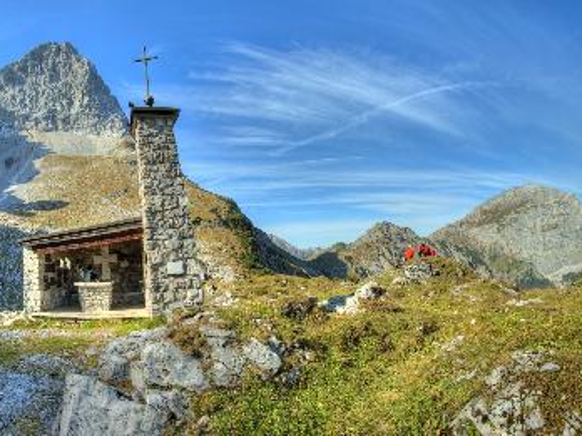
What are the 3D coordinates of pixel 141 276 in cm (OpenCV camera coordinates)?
(-759, 313, 4257)

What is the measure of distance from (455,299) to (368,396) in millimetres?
12107

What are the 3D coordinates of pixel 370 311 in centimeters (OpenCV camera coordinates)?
(305, 353, 2819)

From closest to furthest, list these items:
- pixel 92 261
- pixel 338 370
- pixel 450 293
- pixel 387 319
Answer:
pixel 338 370
pixel 387 319
pixel 450 293
pixel 92 261

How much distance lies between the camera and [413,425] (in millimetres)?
18066

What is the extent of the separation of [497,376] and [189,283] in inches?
652

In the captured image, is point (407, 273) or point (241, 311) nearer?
point (241, 311)

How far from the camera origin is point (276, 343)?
22.8m

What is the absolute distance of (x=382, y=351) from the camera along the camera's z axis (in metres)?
23.7

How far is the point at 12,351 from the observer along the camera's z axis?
93.7ft

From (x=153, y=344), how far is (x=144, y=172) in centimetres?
1119

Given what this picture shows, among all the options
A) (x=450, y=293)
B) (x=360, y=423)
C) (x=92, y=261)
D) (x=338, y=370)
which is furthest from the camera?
(x=92, y=261)

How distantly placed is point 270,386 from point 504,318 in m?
8.74

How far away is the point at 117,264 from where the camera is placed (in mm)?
42097

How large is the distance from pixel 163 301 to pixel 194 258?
84.5 inches

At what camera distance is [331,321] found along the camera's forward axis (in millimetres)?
25942

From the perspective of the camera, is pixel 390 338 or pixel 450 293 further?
pixel 450 293

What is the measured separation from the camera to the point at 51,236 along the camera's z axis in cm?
3879

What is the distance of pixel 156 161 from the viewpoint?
31.6 meters

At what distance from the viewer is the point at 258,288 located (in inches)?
1550

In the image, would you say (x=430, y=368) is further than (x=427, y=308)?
No

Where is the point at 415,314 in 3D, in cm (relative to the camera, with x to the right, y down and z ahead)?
(463, 359, 2739)

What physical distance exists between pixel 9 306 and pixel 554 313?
69.2 m
